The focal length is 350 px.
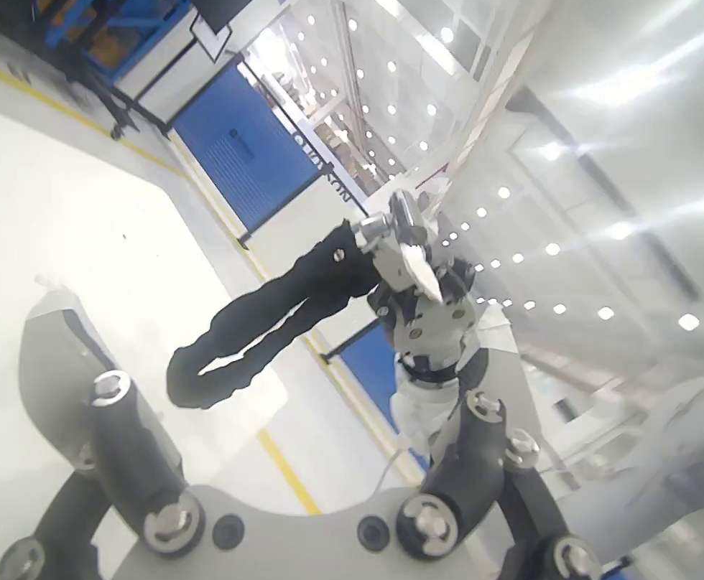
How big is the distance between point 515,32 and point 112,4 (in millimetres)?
4524

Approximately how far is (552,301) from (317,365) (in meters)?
5.241

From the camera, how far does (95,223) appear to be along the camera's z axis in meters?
0.484

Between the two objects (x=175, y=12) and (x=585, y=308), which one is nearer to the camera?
(x=175, y=12)

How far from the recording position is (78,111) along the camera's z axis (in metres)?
2.047

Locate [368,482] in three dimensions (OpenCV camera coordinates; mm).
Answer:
(125, 1386, 2471)

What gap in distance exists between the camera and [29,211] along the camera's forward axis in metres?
0.375

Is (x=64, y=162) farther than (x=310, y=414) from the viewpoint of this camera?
No

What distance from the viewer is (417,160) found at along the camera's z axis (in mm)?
6499

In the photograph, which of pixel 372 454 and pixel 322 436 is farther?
pixel 372 454

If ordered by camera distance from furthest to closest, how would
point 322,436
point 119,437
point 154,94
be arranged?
point 154,94 > point 322,436 > point 119,437

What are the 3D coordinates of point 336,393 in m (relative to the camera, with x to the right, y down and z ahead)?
(-0.141, 0.958, 3.174)

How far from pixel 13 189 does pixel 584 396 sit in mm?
7117

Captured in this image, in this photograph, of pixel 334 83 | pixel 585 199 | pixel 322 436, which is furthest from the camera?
pixel 334 83

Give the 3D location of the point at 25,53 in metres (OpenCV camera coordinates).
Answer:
(-2.114, -1.563, 1.857)

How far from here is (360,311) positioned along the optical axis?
126.58 inches

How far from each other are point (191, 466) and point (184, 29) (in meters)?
3.437

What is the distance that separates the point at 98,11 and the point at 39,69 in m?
0.552

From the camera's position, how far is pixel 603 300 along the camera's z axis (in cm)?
572.0

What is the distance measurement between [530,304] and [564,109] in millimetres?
3663

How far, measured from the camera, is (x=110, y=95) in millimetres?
2248

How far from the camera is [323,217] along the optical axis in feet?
10.362

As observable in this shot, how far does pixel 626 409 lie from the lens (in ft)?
17.227
